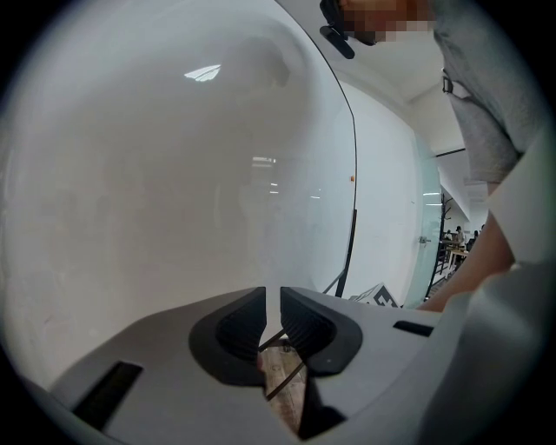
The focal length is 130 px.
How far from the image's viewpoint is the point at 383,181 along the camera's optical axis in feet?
3.103

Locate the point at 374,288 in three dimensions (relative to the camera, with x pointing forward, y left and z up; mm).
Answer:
(184, -170, -115)

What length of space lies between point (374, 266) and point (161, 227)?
1.403 meters

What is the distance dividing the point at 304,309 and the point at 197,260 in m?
0.098

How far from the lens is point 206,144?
0.324ft

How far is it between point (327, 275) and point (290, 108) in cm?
46.8

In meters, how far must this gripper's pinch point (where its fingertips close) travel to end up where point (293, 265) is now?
0.126

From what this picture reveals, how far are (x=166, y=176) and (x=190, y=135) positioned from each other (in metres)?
0.041

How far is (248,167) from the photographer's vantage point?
13.7cm

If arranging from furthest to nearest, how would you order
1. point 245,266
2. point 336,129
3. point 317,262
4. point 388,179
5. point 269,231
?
point 388,179, point 336,129, point 317,262, point 269,231, point 245,266

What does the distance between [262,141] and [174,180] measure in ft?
0.366

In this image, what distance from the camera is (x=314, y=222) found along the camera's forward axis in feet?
0.904

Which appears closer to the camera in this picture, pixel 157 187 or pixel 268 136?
pixel 157 187

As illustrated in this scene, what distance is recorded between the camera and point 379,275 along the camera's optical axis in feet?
3.359

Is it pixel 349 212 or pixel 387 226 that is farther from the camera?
pixel 387 226

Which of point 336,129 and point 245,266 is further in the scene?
point 336,129

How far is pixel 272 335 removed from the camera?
0.209 metres

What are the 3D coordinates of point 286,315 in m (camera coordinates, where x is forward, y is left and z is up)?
(0.095, -0.007, -0.076)

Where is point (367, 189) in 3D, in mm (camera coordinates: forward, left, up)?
(922, -725, 276)

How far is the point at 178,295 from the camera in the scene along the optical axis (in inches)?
3.64

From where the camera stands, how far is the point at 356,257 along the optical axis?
960 millimetres

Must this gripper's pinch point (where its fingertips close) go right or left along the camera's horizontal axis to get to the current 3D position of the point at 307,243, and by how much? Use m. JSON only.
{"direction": "right", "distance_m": 0.055}

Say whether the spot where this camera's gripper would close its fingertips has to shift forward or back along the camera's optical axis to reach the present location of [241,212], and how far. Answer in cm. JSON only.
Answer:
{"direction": "forward", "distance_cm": 2.9}

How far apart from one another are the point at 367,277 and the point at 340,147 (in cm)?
113.7

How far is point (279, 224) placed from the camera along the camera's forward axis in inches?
7.42

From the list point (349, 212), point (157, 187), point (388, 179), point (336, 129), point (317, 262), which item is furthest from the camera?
point (388, 179)

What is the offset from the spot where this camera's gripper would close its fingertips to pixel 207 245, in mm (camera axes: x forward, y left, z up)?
(3, 73, 33)
